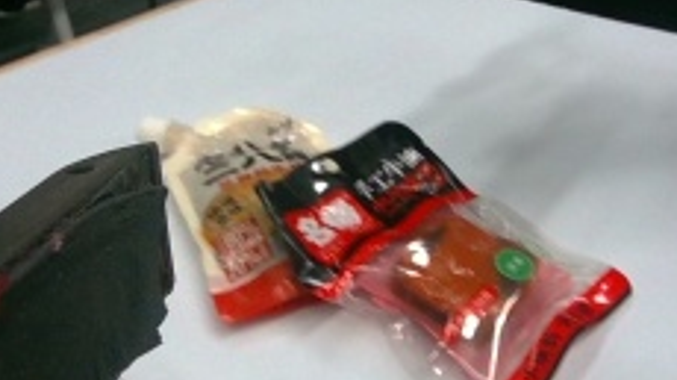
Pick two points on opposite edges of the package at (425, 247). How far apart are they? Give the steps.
Real span ≈ 14.8 cm
Endpoints: (320, 157), (557, 361)
Span in pixels = √((557 − 320)² + (361 − 157)²) = 313 px
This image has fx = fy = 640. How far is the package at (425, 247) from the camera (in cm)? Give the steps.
Distance from the camera = focal length × real span ÷ span in pixels = 640 × 14.8 ÷ 313 = 30.3 cm
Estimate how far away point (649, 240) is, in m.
0.328
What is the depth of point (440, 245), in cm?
28.2
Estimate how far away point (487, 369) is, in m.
0.247
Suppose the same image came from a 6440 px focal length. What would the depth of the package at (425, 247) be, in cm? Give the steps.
Distance from the camera = focal length × real span ÷ span in pixels = 6440 × 14.8 ÷ 313 = 304.5 cm
